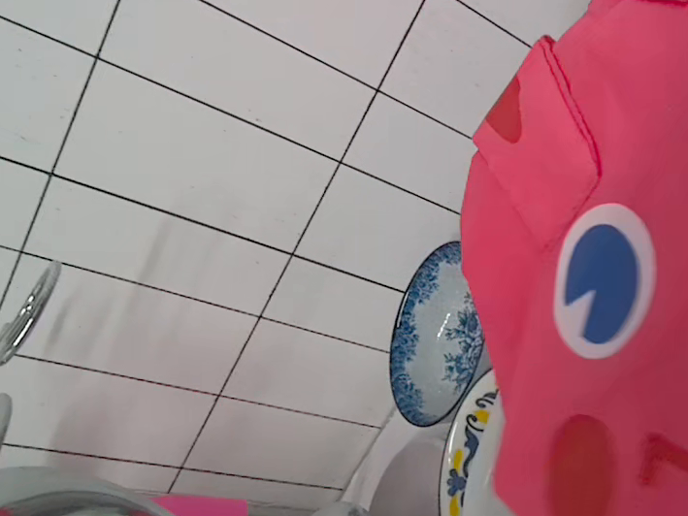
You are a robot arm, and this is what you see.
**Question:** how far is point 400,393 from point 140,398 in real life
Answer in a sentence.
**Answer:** The distance separating point 140,398 and point 400,393 is roughly 18.4 cm.

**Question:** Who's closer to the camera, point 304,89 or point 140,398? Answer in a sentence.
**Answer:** From the camera's viewpoint, the closer of point 304,89 and point 140,398 is point 304,89.

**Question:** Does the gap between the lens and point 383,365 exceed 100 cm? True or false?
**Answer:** false

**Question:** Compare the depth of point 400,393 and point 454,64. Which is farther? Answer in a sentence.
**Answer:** Of the two, point 400,393 and point 454,64, the farther is point 400,393.

